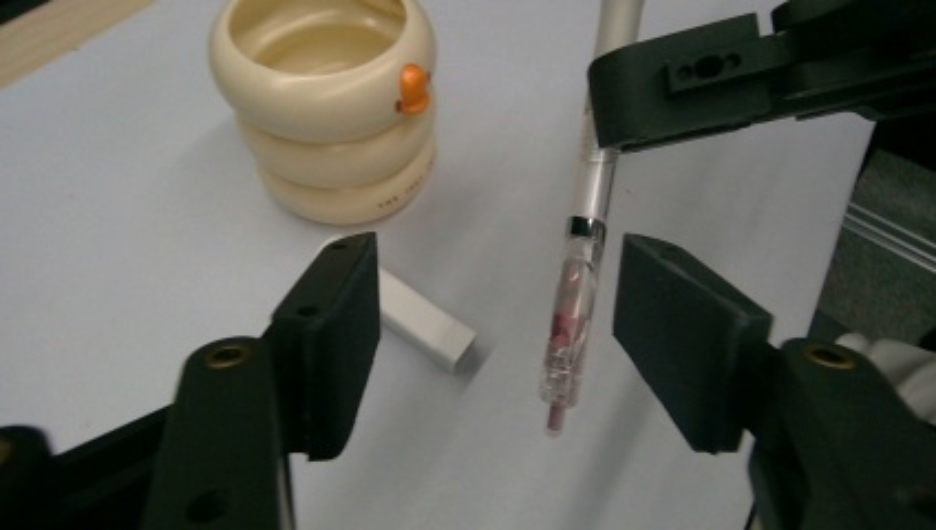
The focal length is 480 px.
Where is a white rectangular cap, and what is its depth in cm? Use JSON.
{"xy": [427, 321], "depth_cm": 22.6}
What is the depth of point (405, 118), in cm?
22.0
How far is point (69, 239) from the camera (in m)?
0.260
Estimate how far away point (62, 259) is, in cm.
25.4
